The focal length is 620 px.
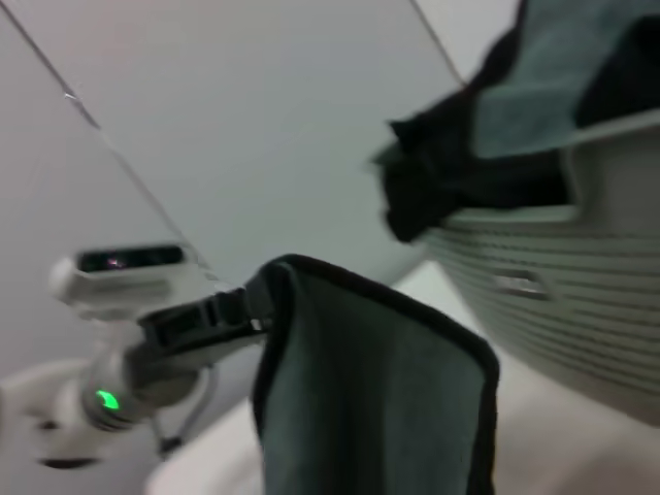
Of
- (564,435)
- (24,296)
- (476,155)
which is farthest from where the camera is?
(24,296)

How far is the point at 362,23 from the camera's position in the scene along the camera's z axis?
0.84 m

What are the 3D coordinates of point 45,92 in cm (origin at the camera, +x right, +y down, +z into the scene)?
(-34.3, -18.5, 74.3)

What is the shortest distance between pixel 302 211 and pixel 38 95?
0.35 metres

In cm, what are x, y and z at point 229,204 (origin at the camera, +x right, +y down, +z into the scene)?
(-14.2, -5.8, 82.2)

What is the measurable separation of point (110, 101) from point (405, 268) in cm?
45.3

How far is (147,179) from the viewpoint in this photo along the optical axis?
31.03 inches

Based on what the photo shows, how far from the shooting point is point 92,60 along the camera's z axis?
29.64 inches

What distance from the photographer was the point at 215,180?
2.665 ft

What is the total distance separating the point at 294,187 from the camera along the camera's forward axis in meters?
0.84

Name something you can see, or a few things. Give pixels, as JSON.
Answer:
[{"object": "storage box", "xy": [557, 310]}, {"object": "towel", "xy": [371, 392]}]

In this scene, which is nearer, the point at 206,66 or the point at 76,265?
the point at 76,265

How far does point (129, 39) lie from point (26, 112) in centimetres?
14.9

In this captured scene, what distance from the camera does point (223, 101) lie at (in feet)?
2.63

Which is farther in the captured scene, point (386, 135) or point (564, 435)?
point (386, 135)

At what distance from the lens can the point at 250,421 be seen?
73.8 centimetres

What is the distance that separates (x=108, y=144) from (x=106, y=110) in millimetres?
41

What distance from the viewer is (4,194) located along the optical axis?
0.74 meters
